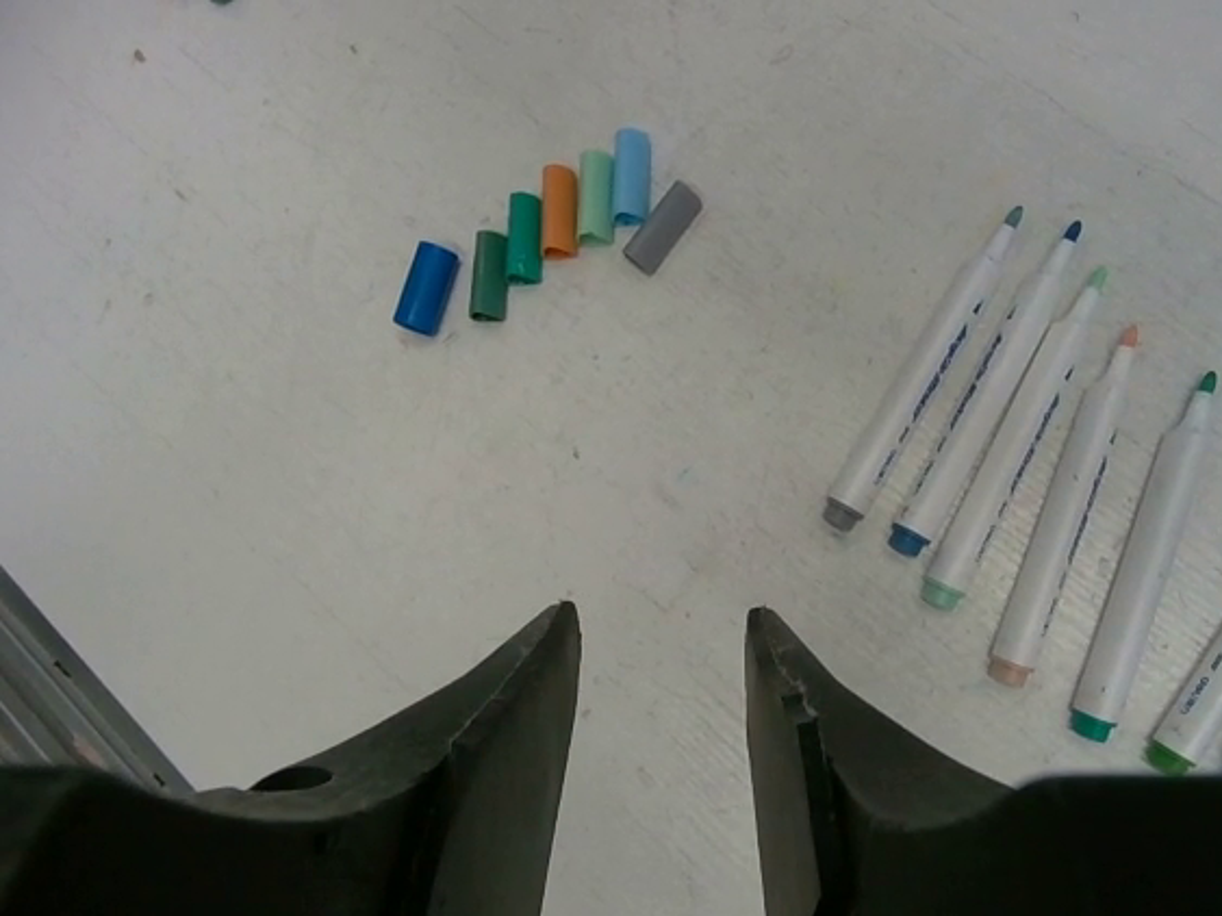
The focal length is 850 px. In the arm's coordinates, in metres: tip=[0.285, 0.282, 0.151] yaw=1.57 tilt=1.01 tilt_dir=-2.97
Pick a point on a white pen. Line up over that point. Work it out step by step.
White pen: at (871, 461)
Where the gripper would land: (781, 624)
Gap right in the image ≈ 0.030 m
Gap up in the image ≈ 0.050 m
Image right, in the arm's axes = (cos(yaw), sin(yaw)) = (cos(1.57), sin(1.57)) = (0.001, 1.000)
Image up, in the arm's axes = (-sin(yaw), cos(yaw)) = (-1.000, 0.001)
Move = gap right × image right + gap up × image up = 0.030 × (0.001, 1.000) + 0.050 × (-1.000, 0.001) = (-0.050, 0.030) m
New position = tip + move = (0.285, 0.282) + (-0.050, 0.030) = (0.235, 0.312) m
Distance to move = √((-0.050)² + 0.030²) = 0.058 m
Already lined up (within 0.02 m)? 0.058 ≥ 0.02, so no
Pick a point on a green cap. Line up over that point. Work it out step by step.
Green cap: at (1088, 726)
Where the gripper would land: (781, 624)
Gap right in the image ≈ 0.091 m
Gap up in the image ≈ -0.029 m
Image right, in the arm's axes = (cos(yaw), sin(yaw)) = (cos(1.57), sin(1.57)) = (0.001, 1.000)
Image up, in the arm's axes = (-sin(yaw), cos(yaw)) = (-1.000, 0.001)
Move = gap right × image right + gap up × image up = 0.091 × (0.001, 1.000) + (-0.029) × (-1.000, 0.001) = (0.029, 0.091) m
New position = tip + move = (0.285, 0.282) + (0.029, 0.091) = (0.314, 0.373) m
Distance to move = √(0.029² + 0.091²) = 0.096 m
Already lined up (within 0.02 m)? 0.096 ≥ 0.02, so no
